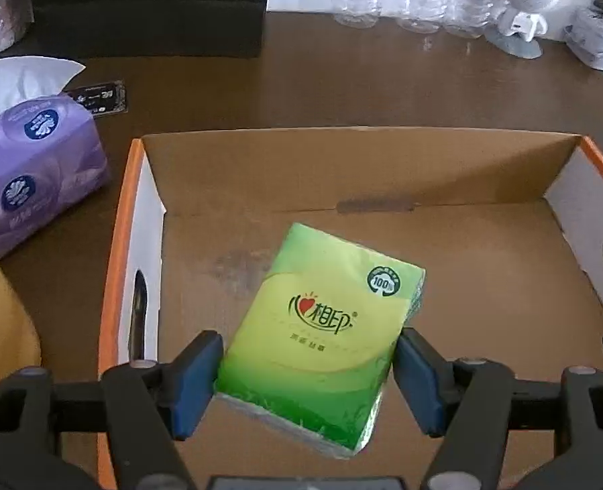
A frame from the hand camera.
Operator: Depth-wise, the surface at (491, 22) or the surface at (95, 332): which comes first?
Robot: the surface at (95, 332)
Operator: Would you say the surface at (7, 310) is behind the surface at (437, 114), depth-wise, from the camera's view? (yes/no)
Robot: no
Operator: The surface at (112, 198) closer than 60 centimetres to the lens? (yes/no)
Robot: yes
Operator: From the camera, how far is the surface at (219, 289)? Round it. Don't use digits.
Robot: thirty-one centimetres
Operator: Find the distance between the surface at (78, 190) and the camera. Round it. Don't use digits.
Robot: thirty-three centimetres
